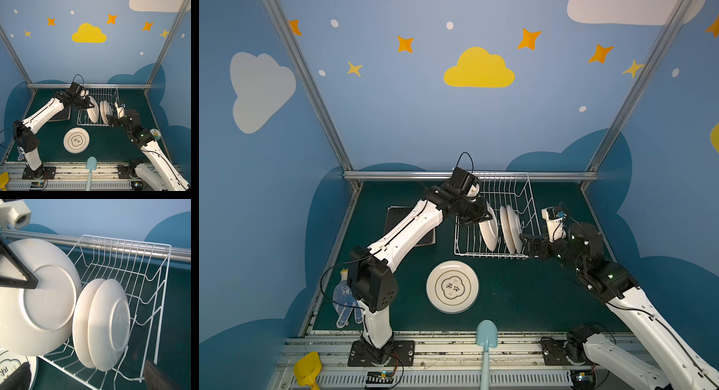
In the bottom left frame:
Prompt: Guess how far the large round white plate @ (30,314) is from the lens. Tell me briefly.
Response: About 0.183 meters from the camera.

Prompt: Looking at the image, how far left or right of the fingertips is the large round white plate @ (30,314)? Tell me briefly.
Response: From here, 0.080 meters to the left.

